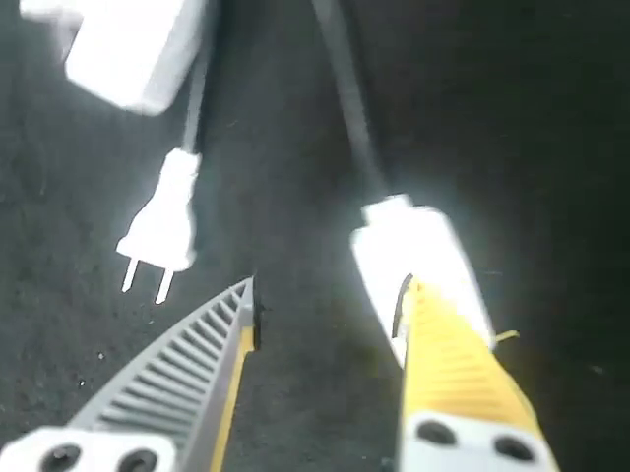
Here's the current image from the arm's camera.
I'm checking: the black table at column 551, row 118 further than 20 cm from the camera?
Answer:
no
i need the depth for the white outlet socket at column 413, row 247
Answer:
~15.7 cm
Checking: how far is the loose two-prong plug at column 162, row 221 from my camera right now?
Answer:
~15.9 cm
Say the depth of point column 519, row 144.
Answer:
~15.2 cm
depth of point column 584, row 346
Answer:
~16.4 cm
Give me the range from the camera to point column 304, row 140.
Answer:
~15.6 cm
